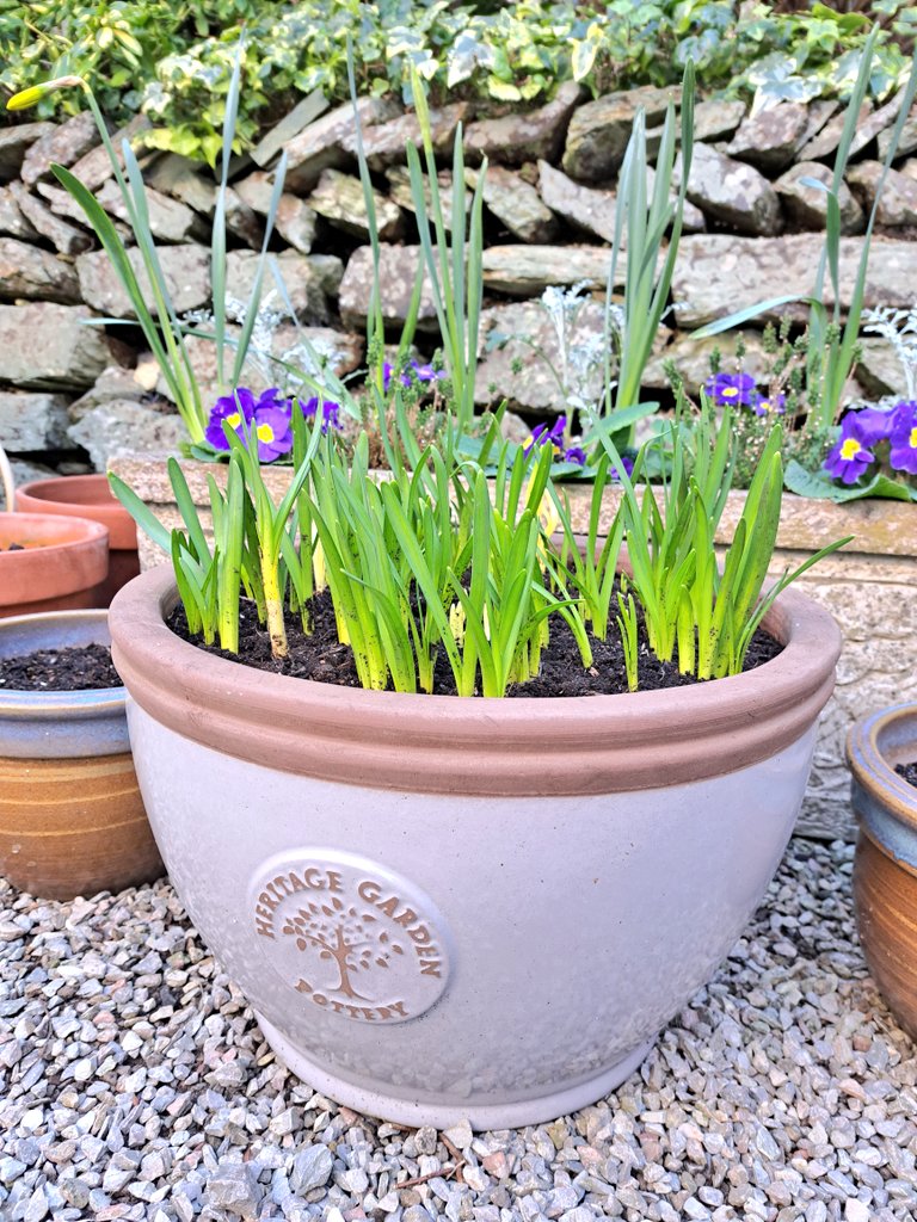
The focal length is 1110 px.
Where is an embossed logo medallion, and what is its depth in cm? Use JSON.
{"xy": [350, 934], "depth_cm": 56.8}
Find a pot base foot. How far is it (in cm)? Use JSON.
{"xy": [449, 1110], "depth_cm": 67.3}
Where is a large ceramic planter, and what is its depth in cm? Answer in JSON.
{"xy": [467, 862], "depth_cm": 54.5}
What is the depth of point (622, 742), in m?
0.54
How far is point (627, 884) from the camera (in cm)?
56.2
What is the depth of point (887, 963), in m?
0.76
